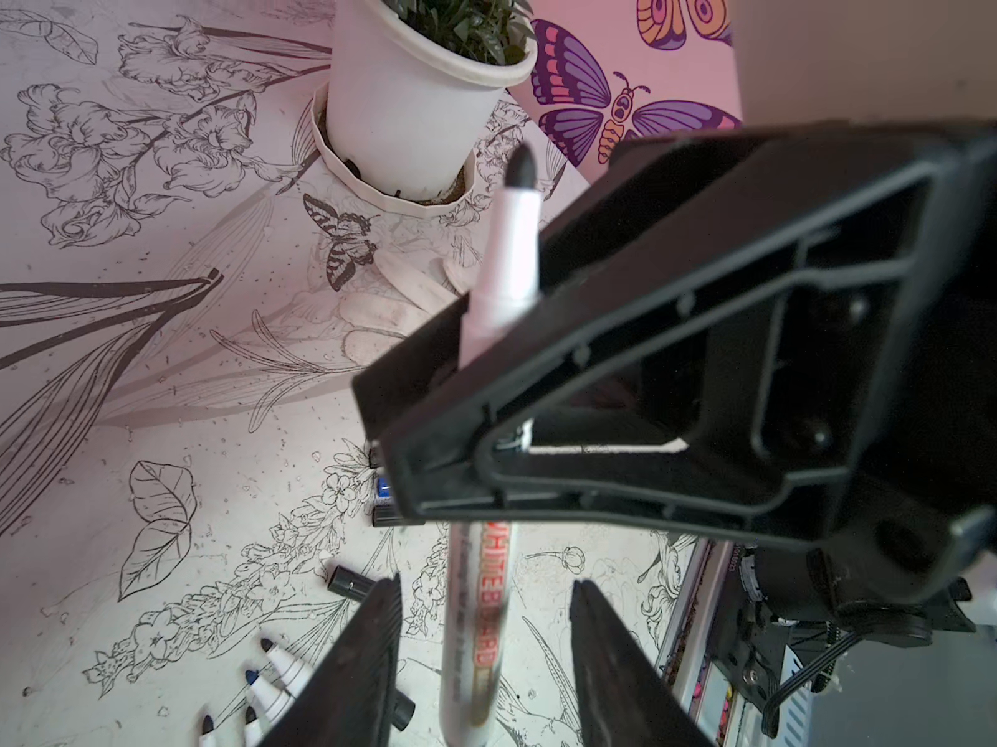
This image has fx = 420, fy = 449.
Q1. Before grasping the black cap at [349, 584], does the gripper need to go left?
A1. yes

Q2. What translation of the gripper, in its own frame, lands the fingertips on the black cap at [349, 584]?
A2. 3 inches left; 5 inches down; 4 inches forward

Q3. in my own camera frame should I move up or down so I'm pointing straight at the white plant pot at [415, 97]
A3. up

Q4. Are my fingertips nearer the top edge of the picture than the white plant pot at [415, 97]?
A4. no

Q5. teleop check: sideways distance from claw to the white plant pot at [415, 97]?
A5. 2 inches left

